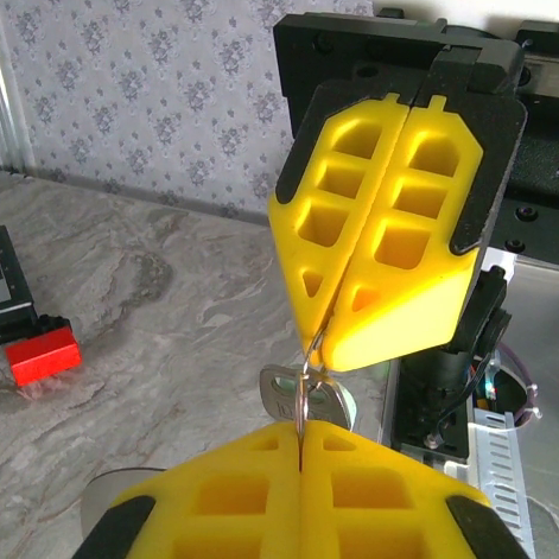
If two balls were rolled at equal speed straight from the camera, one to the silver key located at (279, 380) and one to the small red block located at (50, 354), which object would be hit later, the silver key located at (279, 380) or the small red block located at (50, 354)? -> The small red block
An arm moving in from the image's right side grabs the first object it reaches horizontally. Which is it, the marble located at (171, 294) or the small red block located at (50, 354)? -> The marble
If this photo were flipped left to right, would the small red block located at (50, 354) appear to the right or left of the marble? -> Right
